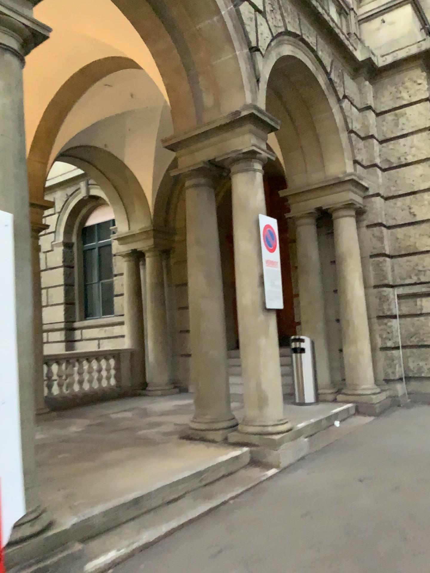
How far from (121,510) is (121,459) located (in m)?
1.06

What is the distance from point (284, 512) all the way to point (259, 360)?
5.45ft

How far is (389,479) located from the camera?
4.12m

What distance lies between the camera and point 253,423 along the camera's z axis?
4895 millimetres

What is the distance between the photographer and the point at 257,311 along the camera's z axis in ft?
16.3

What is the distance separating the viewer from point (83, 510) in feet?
10.3

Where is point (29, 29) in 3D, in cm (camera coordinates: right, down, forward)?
(-114, -155, 294)

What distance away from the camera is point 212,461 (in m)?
4.27

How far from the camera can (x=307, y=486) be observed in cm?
405

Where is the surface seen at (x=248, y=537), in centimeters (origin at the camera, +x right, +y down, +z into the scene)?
(23, 172, 318)

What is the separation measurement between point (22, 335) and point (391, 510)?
9.43ft

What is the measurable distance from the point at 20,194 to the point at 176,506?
2.54 m

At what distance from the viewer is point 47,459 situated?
14.3 ft

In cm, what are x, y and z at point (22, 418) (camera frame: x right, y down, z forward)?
(-107, 77, 267)

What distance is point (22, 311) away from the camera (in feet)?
9.00

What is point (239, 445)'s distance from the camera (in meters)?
4.84
